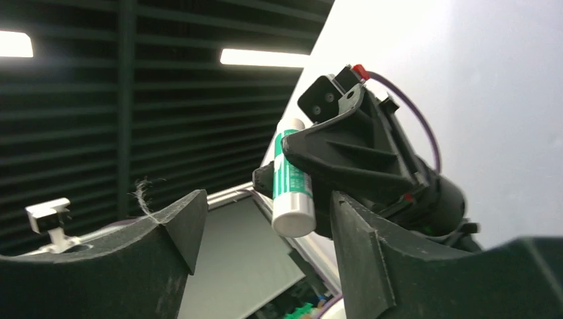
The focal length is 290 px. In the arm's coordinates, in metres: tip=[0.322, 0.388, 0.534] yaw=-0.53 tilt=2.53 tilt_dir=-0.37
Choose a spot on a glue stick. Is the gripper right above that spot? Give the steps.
Glue stick: pixel (294, 222)
Where the gripper would land: (266, 196)
Gap right in the picture ≈ 0.000 m
Gap up in the picture ≈ -0.010 m
Picture right, in the arm's axes = (cos(yaw), sin(yaw)) = (cos(-0.53), sin(-0.53)) = (0.863, -0.506)
Picture up, in the arm's axes = (-sin(yaw), cos(yaw)) = (0.506, 0.863)
Move = gap right · picture right + gap up · picture up = 0.000 · (0.863, -0.506) + (-0.010) · (0.506, 0.863) = (-0.005, -0.009) m
Target = tip + move = (0.322, 0.388) + (-0.005, -0.009) = (0.317, 0.379) m
Length of the move = √((-0.005)² + (-0.009)²) = 0.010 m
Lined up (within 0.02 m)? 0.010 < 0.02, so yes
